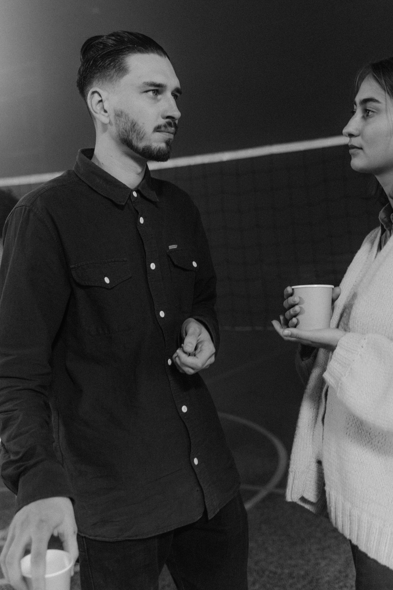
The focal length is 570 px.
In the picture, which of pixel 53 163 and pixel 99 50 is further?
pixel 53 163

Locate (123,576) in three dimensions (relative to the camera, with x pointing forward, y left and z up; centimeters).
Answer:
(132, 17, -65)

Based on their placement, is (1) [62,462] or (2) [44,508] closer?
(2) [44,508]

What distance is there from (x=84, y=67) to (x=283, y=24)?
2.33 m

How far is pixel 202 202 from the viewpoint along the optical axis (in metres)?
4.15

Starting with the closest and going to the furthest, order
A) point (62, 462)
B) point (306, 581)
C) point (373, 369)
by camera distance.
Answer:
point (373, 369)
point (62, 462)
point (306, 581)

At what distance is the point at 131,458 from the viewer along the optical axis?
1356 mm

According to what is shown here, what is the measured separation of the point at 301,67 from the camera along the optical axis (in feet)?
11.8

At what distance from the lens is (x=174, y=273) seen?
1.53m

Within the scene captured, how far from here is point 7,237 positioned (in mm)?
1366

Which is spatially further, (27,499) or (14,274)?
(14,274)

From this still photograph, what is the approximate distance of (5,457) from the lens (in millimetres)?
1090

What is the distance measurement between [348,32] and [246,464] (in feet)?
8.98

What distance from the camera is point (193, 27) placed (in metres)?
3.59

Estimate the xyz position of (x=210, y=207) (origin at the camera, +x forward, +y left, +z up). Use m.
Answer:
(4.14, -0.10, 0.63)

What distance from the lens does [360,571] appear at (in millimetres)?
1280

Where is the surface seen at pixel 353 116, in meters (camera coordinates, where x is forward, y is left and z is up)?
(1.52, -0.42, 0.48)

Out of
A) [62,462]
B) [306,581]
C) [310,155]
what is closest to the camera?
[62,462]

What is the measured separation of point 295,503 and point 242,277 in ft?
5.32

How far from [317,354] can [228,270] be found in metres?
2.63

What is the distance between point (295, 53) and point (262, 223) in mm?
1118

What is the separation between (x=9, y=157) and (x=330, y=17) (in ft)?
8.14

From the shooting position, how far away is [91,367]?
1355 mm
